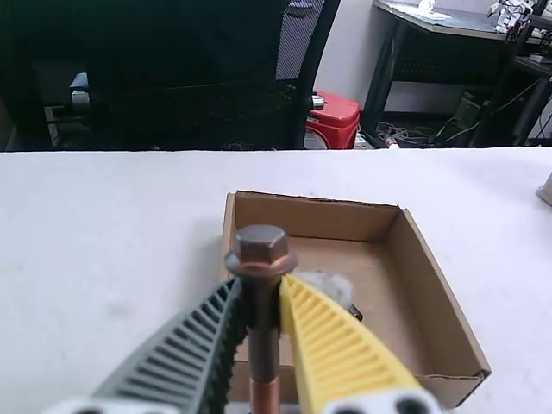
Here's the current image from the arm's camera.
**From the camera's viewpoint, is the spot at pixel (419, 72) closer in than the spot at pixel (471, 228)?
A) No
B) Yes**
A

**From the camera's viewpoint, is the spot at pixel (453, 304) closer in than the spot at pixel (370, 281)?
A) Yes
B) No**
A

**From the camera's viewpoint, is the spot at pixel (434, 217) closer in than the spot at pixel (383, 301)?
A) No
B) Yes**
A

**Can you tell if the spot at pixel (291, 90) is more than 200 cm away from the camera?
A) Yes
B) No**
B

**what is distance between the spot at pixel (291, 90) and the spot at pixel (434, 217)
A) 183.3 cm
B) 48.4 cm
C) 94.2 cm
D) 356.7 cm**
B

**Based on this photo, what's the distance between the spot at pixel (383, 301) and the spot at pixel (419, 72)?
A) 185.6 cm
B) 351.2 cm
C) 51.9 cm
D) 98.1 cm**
A

